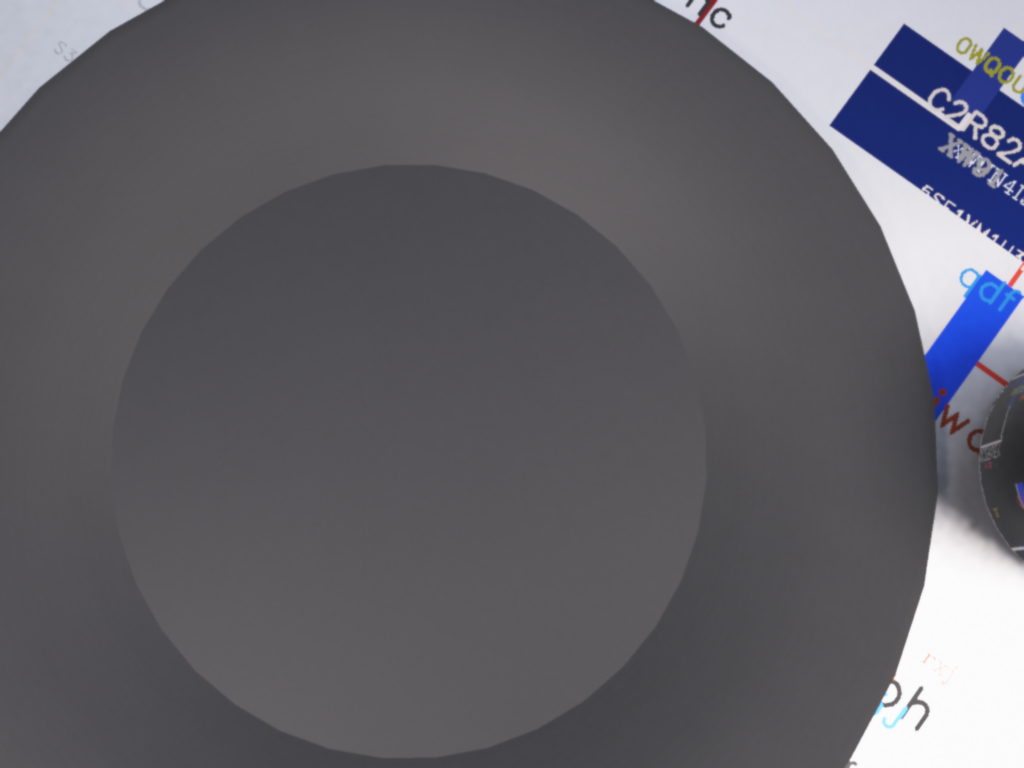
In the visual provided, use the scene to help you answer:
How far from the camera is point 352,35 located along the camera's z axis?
453mm

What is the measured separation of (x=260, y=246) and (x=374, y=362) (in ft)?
0.142

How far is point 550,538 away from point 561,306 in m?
0.061

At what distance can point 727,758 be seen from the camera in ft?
1.410

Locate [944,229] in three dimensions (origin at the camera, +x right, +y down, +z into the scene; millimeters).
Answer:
(115, -41, 460)

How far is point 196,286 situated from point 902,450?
187mm

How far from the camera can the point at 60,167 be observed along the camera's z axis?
44.7 centimetres

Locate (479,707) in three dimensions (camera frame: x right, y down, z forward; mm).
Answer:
(-8, 82, 440)

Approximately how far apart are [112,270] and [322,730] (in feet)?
0.429

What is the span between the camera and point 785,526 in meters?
0.440

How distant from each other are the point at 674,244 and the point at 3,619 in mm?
196

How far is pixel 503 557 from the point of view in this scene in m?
0.445

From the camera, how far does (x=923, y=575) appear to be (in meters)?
0.431

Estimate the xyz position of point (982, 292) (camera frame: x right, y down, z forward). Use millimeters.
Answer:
(124, -24, 458)

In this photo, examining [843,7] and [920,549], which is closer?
[920,549]

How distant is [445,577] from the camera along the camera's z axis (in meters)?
0.445

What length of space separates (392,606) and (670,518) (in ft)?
0.246

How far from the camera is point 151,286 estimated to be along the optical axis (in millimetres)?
453

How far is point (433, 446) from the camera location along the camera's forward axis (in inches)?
17.67

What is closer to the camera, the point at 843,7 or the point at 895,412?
the point at 895,412
